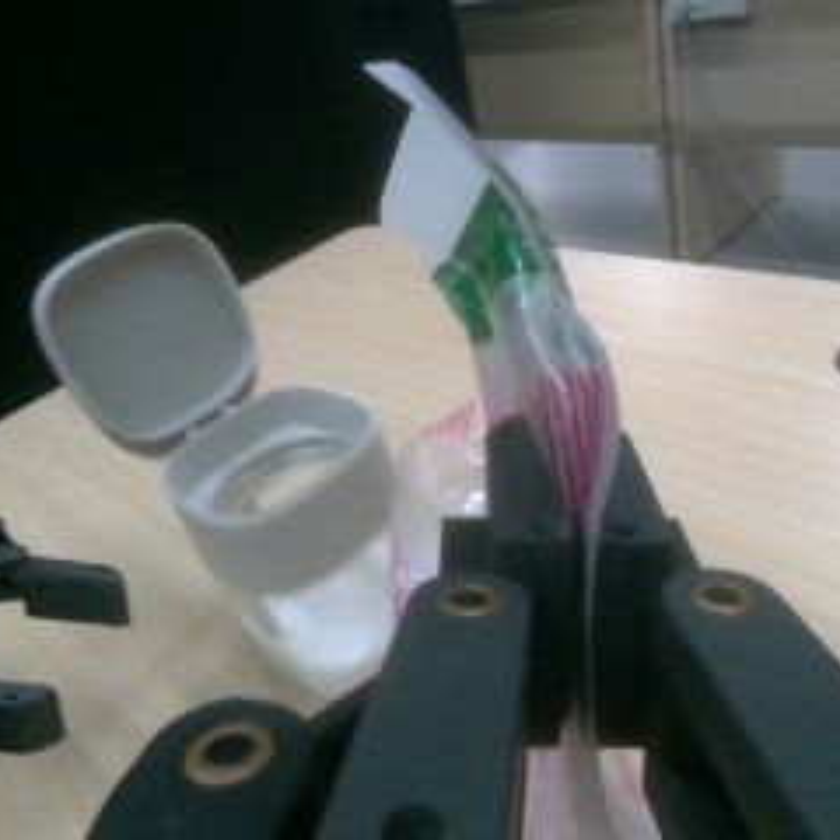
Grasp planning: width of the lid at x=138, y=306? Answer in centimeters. 7.6 centimeters
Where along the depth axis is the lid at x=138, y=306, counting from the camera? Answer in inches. 11.2 inches
